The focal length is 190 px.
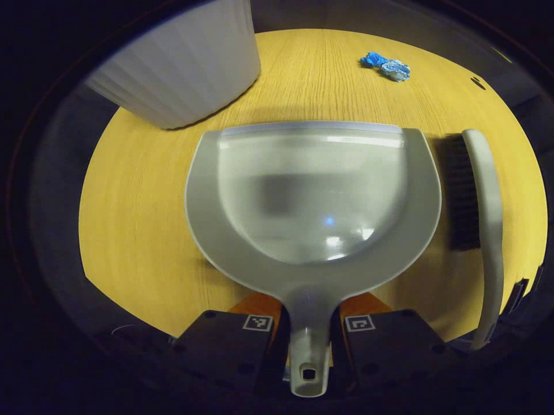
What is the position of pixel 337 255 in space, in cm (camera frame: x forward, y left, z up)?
(12.9, -4.5, -4.1)

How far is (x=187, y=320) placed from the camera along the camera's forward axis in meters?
0.161

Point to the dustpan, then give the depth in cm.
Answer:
(309, 190), 13.9 cm

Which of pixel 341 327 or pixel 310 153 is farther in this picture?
pixel 310 153

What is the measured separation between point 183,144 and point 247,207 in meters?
0.119

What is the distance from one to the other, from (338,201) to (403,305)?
0.128 metres

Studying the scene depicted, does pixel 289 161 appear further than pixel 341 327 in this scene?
Yes

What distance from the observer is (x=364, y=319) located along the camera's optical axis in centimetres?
6.3

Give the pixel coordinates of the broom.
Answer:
(482,207)

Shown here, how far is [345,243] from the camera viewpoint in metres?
0.129

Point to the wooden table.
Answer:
(135, 213)

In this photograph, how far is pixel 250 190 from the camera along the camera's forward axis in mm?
147

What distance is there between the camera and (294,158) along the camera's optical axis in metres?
0.141

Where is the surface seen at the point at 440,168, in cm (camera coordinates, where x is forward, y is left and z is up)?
(12.4, -15.6, 4.6)

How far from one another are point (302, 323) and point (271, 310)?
2.1 cm

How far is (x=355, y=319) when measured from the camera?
65mm

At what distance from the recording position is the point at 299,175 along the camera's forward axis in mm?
141

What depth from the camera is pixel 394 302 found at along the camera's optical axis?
0.119 m

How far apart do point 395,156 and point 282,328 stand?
0.533 feet
